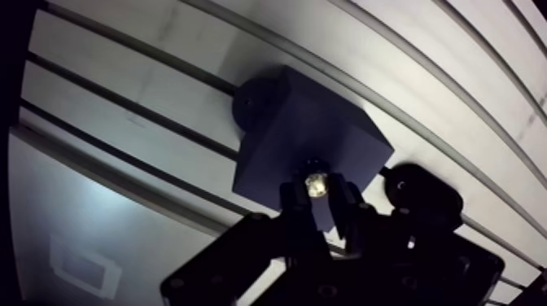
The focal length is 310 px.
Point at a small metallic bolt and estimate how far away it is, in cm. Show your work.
Location: (316, 181)
Edges: (315, 173), (315, 197)
Size in pixels = 197 - 173 = 24 px
True size ≈ 1.4 cm
Distance = focal length * true size / size in pixels = 310 * 1.4 / 24 = 18.1 cm
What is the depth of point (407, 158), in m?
0.260
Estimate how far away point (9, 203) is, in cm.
28.1
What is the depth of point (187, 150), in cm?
26.0
